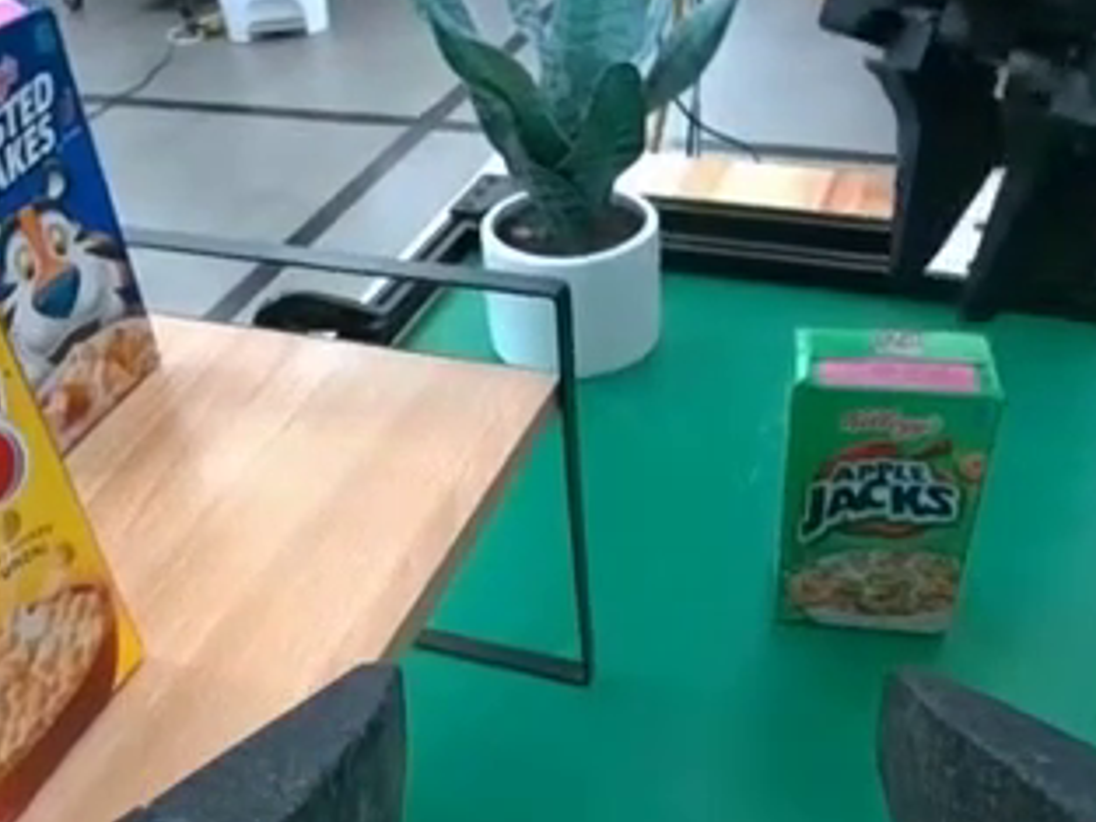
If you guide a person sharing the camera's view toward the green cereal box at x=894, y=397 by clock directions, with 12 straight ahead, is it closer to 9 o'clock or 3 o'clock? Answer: 3 o'clock
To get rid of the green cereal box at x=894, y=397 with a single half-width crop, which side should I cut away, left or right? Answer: right
